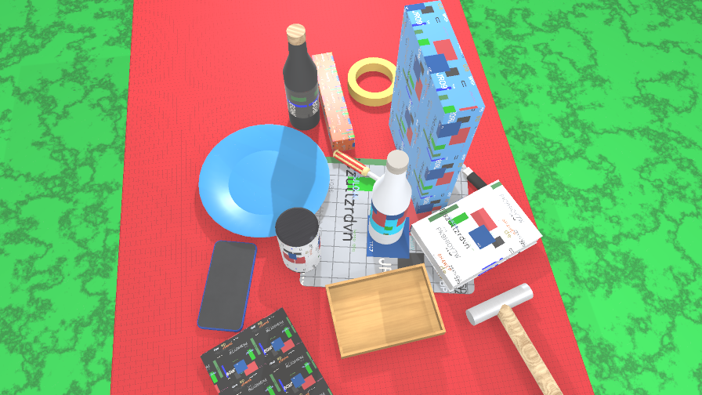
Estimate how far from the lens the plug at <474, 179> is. About 966 millimetres
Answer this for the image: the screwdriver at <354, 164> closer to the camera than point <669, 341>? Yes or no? Yes
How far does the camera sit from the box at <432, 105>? About 729 millimetres
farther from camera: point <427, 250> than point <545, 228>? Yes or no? No
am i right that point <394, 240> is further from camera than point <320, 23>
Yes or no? No
